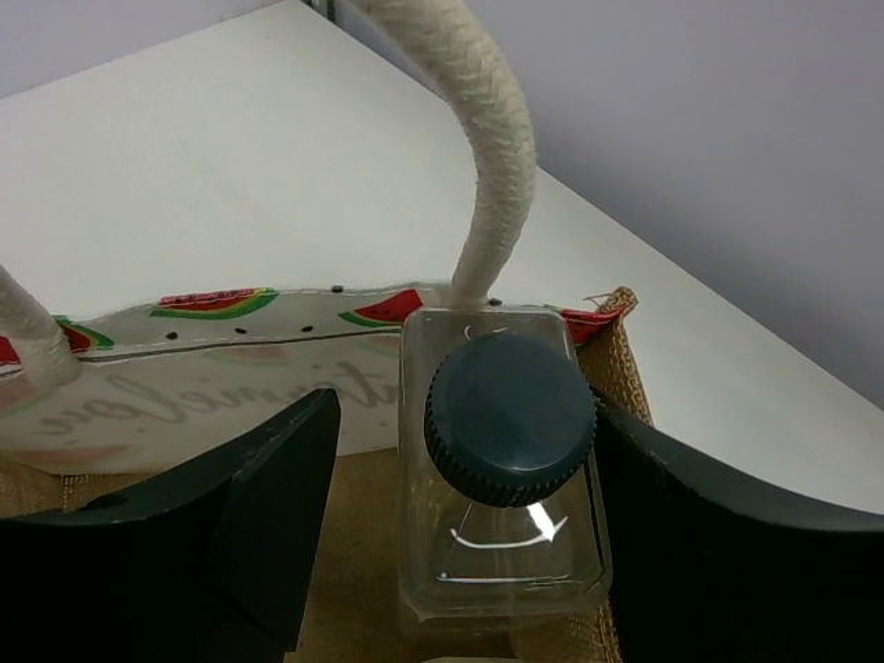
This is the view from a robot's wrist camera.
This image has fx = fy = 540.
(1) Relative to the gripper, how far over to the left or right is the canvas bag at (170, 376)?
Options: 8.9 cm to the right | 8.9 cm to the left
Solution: 8.9 cm to the left
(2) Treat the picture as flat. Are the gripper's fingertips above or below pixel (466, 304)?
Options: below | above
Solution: below
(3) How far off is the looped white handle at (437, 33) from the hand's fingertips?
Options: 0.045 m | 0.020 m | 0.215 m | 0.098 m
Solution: 0.098 m
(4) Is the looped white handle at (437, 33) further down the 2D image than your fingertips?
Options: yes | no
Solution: no
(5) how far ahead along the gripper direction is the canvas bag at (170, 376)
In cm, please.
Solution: 1.6 cm
